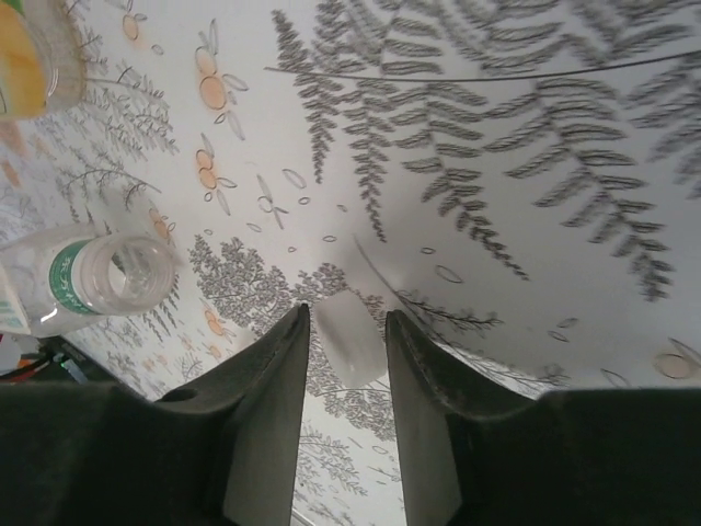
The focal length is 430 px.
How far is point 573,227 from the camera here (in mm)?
99

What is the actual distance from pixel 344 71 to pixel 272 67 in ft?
0.086

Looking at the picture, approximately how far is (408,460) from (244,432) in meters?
0.060

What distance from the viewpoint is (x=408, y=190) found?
0.121 metres

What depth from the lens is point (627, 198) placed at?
3.54 inches

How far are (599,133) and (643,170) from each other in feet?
0.037

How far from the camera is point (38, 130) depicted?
245 millimetres

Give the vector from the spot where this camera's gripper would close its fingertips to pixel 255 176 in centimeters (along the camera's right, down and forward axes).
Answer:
(-3.3, -5.0, 0.6)

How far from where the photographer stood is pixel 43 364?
0.465 m

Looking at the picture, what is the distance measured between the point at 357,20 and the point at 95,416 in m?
0.102

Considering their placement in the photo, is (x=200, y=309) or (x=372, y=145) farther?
(x=200, y=309)

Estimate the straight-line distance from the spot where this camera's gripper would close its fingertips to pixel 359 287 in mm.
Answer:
11

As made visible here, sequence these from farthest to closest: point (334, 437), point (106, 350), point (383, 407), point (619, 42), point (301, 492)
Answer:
point (106, 350) > point (301, 492) > point (334, 437) > point (383, 407) > point (619, 42)

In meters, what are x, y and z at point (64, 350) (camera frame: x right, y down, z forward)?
(-0.325, 0.100, 0.480)

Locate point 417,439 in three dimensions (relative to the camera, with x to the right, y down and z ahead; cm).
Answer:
(1.5, 4.0, 9.6)

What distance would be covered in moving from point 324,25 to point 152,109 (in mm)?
95

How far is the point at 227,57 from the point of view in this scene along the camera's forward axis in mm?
135

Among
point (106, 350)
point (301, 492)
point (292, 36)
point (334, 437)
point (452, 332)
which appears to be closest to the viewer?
point (292, 36)

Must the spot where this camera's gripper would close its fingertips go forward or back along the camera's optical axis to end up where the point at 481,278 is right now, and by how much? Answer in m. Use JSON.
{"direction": "back", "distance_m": 0.028}

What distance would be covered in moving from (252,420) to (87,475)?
0.042 metres

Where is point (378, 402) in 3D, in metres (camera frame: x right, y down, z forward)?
(0.011, 0.060, 0.181)

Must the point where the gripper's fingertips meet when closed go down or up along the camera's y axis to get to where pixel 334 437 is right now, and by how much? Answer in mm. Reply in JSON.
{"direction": "down", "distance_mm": 71}

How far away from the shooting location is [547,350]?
120mm

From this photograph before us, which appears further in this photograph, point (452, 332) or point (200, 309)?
point (200, 309)

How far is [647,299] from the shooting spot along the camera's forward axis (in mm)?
98

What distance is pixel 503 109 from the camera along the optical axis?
95 millimetres

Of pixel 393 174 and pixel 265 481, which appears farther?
pixel 393 174
